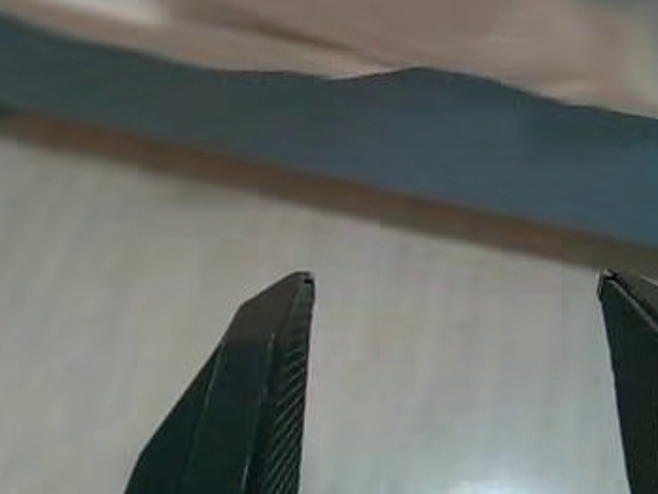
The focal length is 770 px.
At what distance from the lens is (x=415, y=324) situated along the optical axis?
0.744m

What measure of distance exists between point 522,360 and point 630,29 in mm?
379

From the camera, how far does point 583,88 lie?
0.484 m

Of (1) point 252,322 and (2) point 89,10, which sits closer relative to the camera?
(1) point 252,322

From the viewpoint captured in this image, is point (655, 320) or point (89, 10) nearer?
point (655, 320)

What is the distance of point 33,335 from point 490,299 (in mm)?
464

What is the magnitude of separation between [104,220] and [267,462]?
806 mm

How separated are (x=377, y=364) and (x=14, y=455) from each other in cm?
35.2

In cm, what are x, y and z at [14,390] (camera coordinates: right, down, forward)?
(-30.7, 13.9, 77.6)

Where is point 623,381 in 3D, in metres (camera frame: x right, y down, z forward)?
(0.040, 0.018, 0.102)

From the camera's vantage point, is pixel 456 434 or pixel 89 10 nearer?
pixel 89 10

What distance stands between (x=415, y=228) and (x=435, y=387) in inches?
6.66

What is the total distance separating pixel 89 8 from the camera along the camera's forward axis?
55.5 cm

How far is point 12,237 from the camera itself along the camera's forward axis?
85.6 cm

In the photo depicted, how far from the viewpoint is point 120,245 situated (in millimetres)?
831

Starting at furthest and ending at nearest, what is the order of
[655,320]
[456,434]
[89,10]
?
[456,434]
[89,10]
[655,320]

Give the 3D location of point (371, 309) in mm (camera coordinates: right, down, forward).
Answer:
(44, 60, 755)

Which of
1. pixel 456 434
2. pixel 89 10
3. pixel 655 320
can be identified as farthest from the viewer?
pixel 456 434

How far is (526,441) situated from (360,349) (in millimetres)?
176

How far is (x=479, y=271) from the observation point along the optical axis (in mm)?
763

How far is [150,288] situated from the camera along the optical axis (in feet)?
2.633

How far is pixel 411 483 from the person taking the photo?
68.5 cm

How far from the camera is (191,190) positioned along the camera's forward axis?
85.2cm
